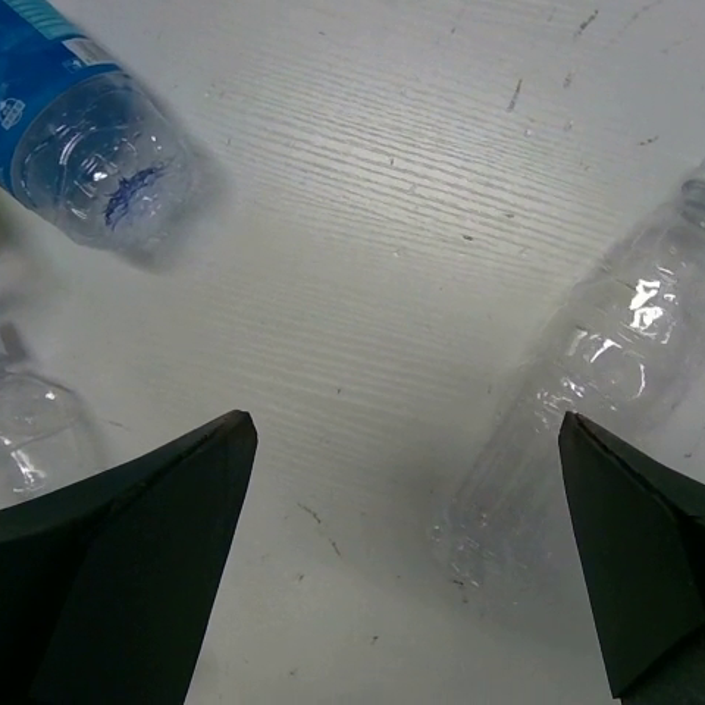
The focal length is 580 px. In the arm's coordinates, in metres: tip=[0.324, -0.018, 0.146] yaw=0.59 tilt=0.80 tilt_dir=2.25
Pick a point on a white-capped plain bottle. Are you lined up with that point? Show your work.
White-capped plain bottle: at (638, 329)
Where the gripper would land, going straight down: (443, 371)
Offset right in the picture: about 0.092 m
Offset up in the picture: about 0.023 m
Picture right, in the arm's axes = (cos(yaw), sin(yaw)) = (cos(0.59), sin(0.59)) = (0.831, 0.556)
Picture up, in the arm's axes = (-sin(yaw), cos(yaw)) = (-0.556, 0.831)
Move = offset right * picture right + offset up * picture up = 0.092 * (0.831, 0.556) + 0.023 * (-0.556, 0.831) = (0.064, 0.070) m
Target = tip + move = (0.324, -0.018) + (0.064, 0.070) = (0.388, 0.052) m
Length of the move = sqrt(0.064^2 + 0.070^2) = 0.095 m
Lined up (within 0.02 m)? 0.095 >= 0.02, so no
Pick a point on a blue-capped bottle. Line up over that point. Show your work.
Blue-capped bottle: at (59, 125)
Where the gripper would land, going straight down: (443, 371)
Offset right in the picture: about -0.158 m
Offset up in the picture: about 0.104 m
Picture right, in the arm's axes = (cos(yaw), sin(yaw)) = (cos(0.59), sin(0.59)) = (0.831, 0.556)
Picture up, in the arm's axes = (-sin(yaw), cos(yaw)) = (-0.556, 0.831)
Move = offset right * picture right + offset up * picture up = -0.158 * (0.831, 0.556) + 0.104 * (-0.556, 0.831) = (-0.189, -0.001) m
Target = tip + move = (0.324, -0.018) + (-0.189, -0.001) = (0.135, -0.019) m
Length of the move = sqrt((-0.189)^2 + (-0.001)^2) = 0.189 m
Lined up to begin with (within 0.02 m)? 0.189 >= 0.02, so no
